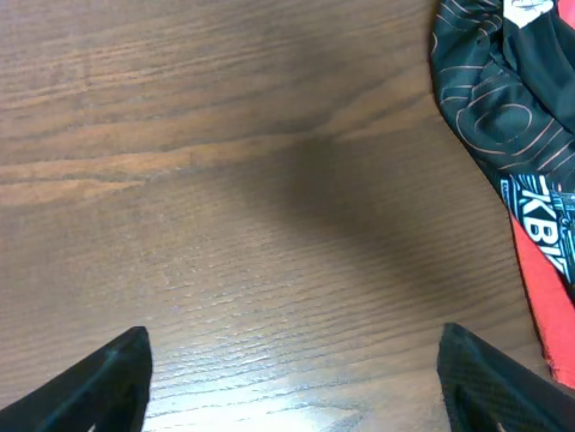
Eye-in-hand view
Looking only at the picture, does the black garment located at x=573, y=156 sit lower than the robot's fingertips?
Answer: No.
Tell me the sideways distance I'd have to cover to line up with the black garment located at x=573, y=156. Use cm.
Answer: Roughly 18 cm to the right for the black garment located at x=573, y=156.
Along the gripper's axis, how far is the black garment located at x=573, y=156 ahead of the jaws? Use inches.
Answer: Estimated 7 in.
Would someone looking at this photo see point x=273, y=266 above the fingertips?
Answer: Yes.
